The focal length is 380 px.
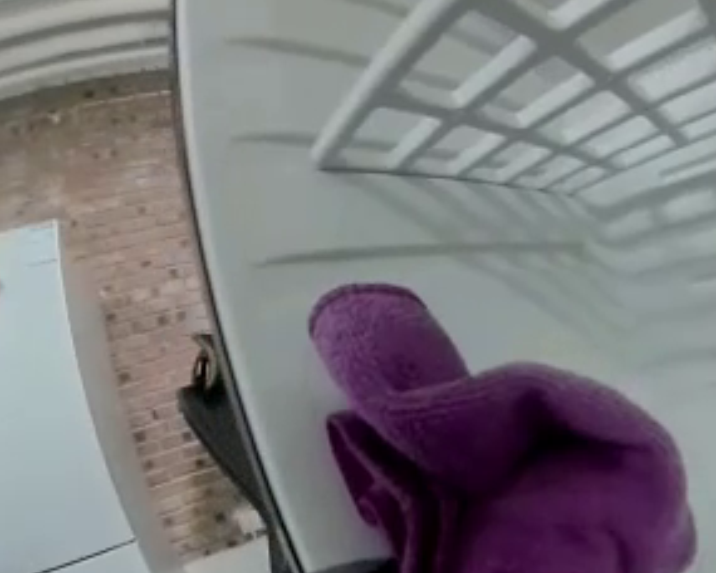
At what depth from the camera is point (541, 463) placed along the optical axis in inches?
3.08

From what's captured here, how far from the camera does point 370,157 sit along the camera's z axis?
0.428 feet

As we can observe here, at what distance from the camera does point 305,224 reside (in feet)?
0.390

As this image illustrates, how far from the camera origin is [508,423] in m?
0.078

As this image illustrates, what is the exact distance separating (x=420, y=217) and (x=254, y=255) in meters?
0.061

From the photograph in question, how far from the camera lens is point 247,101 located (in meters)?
0.123

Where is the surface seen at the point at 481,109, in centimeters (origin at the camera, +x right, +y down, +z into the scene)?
(3.5, -5.5, 11.1)

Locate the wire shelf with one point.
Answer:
[631, 23]

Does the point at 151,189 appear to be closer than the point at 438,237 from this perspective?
No

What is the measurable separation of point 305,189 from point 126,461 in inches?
51.26

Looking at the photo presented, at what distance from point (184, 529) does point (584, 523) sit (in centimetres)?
164.6

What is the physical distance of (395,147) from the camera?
5.18 inches

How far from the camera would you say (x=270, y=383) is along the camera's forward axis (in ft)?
0.338

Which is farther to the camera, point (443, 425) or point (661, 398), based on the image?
point (661, 398)

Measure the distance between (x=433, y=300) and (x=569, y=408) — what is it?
0.215 feet

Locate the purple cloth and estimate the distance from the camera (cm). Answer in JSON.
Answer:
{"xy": [493, 463], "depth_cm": 7.8}

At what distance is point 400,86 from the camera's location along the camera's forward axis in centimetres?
10.0

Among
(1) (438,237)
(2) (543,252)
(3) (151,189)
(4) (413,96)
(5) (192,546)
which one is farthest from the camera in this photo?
(3) (151,189)

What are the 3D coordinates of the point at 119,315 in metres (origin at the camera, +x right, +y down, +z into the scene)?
(-0.916, 0.074, 1.404)
